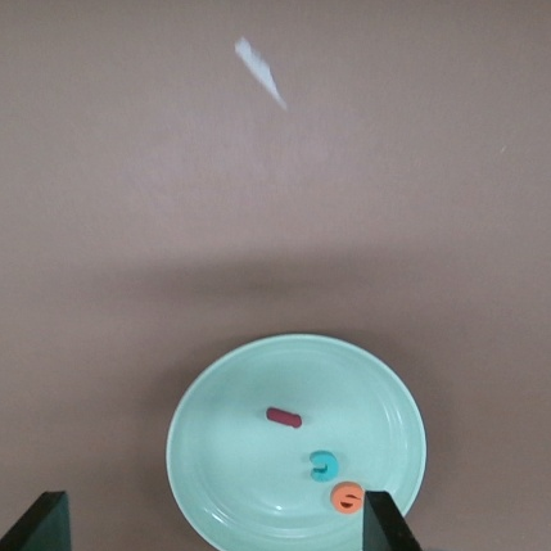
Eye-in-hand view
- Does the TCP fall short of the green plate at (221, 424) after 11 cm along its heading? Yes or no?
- Yes.
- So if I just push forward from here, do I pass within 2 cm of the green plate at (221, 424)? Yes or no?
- No.
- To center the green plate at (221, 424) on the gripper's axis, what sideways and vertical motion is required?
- Left by 1.2 cm, down by 4.5 cm.
